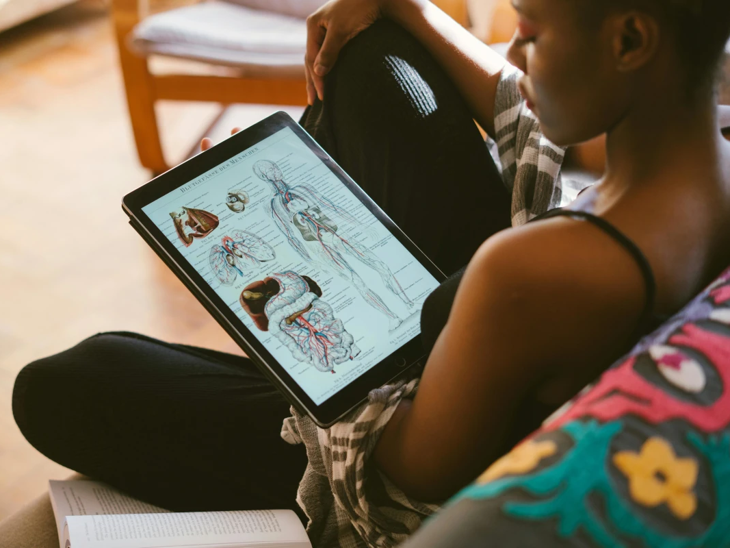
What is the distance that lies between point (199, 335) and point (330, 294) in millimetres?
907

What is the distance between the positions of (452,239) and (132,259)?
108 cm

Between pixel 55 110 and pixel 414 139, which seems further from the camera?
pixel 55 110

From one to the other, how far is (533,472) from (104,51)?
2462mm

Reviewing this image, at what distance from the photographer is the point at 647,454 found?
0.38 m

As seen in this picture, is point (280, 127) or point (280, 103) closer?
point (280, 127)

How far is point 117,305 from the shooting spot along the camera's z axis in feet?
5.22

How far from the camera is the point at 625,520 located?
36 cm

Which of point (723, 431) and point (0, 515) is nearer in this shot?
point (723, 431)

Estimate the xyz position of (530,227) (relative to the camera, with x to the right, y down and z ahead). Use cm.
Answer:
(12, -3, 51)

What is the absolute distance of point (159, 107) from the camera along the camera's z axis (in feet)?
7.26

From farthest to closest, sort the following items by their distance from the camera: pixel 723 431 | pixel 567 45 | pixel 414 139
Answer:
pixel 414 139
pixel 567 45
pixel 723 431

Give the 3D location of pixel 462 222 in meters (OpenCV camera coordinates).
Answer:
(0.12, -0.06, 0.87)

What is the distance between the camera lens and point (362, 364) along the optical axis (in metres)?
0.68

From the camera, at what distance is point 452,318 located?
0.55 metres

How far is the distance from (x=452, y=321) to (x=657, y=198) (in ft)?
0.58

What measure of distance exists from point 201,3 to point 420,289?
4.71ft

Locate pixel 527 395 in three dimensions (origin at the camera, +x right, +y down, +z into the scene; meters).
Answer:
(0.14, 0.10, 0.59)

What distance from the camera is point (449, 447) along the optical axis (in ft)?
1.98

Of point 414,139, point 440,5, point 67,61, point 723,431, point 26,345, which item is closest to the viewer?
point 723,431

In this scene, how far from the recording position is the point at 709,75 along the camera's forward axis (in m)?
0.51

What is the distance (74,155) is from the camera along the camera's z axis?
6.53ft

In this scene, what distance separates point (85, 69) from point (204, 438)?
195 centimetres
